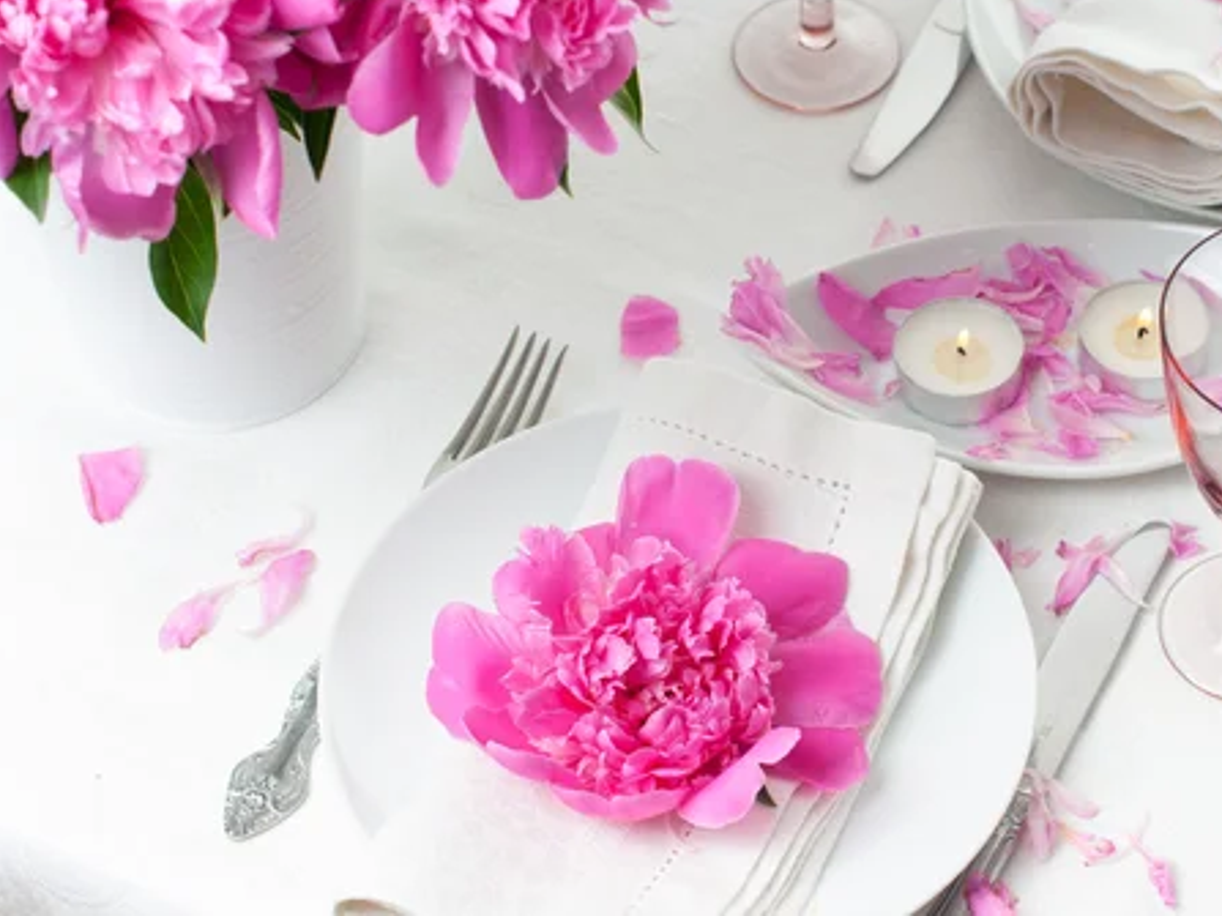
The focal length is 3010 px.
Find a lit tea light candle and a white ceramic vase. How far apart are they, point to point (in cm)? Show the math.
Lit tea light candle: pixel (958, 359), depth ≈ 93.2 cm
White ceramic vase: pixel (247, 315), depth ≈ 90.9 cm
Offset across the image ≈ 21.6 cm
Depth offset = 93.2 - 90.9 = 2.3 cm
Total distance = √(offset across the image² + depth offset²) = √(21.6² + 2.3²) = 21.7 cm
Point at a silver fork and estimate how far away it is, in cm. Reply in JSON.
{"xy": [302, 723], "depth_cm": 85.8}
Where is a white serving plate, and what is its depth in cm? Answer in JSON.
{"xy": [985, 250], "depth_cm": 96.2}
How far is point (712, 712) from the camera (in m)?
0.792
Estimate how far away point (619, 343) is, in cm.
96.5
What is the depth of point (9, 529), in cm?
91.7
